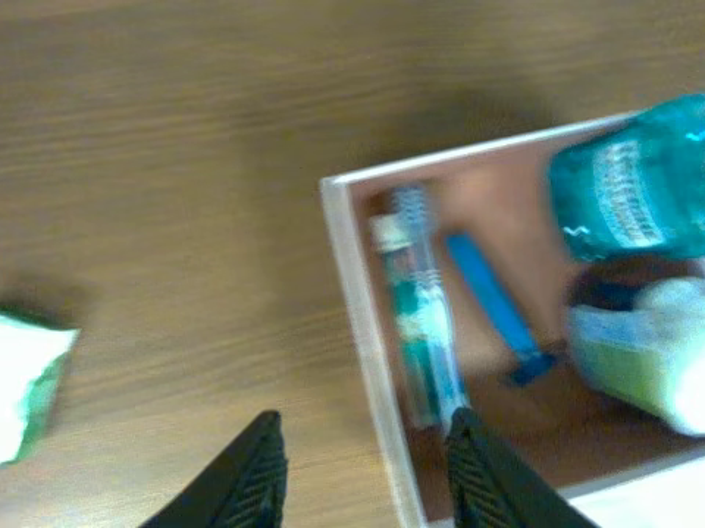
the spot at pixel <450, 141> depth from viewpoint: 33.6 cm.
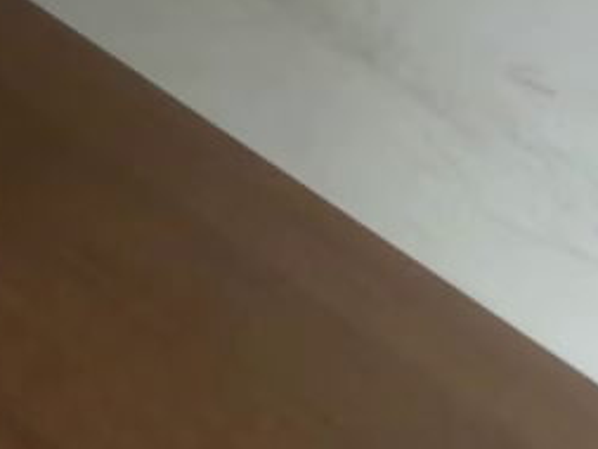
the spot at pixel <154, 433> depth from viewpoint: 33.7 cm.
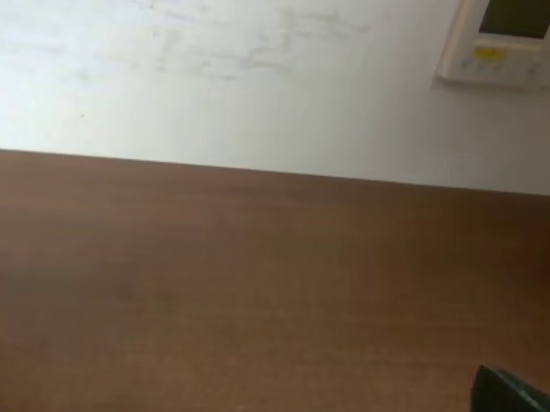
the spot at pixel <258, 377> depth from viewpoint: 32.8 cm.
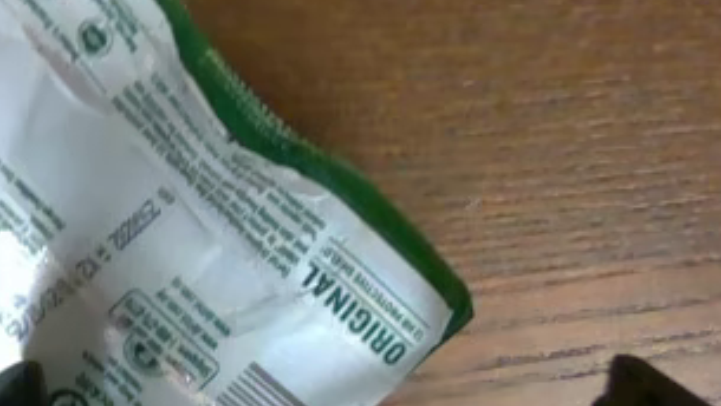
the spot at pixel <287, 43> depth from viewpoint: 12.4 cm.
